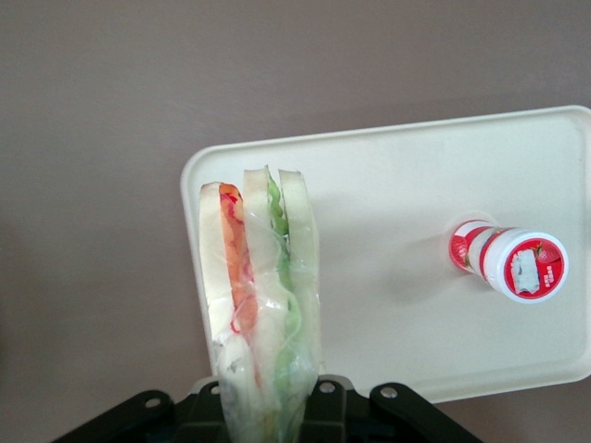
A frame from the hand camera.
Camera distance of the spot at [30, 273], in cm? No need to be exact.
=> 32 cm.
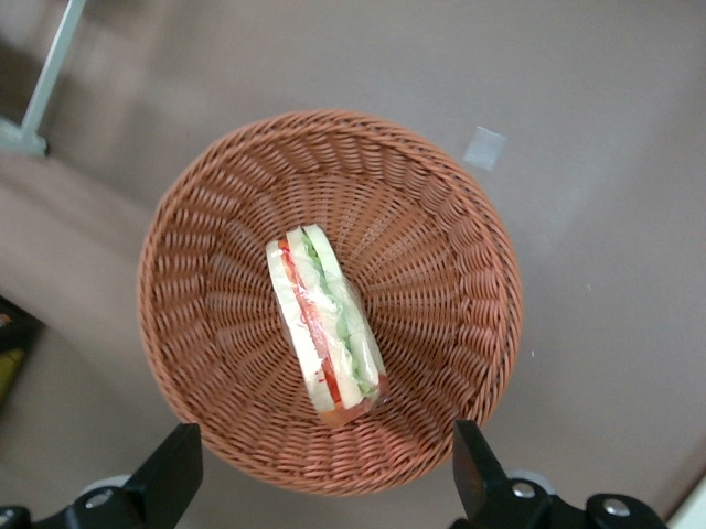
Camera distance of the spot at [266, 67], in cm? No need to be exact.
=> 36 cm.
